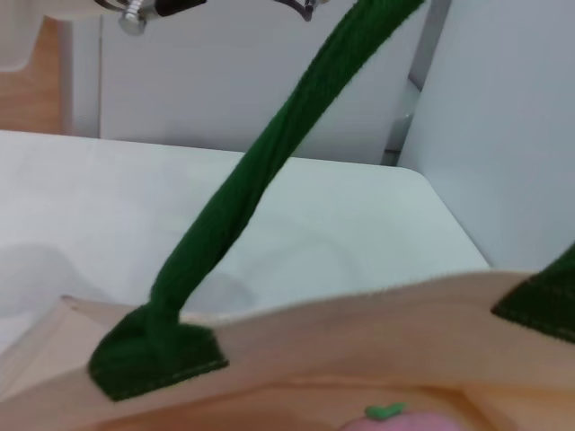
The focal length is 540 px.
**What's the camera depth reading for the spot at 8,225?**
18.7 in.

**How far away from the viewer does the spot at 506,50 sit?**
21.6 in.

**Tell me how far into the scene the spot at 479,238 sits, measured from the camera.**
23.0 in.

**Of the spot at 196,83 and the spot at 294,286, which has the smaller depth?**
The spot at 294,286.

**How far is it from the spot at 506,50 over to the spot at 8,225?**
19.6 in.

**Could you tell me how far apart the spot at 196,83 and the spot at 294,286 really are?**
12.0 in.

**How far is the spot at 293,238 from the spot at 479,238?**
8.0 in.

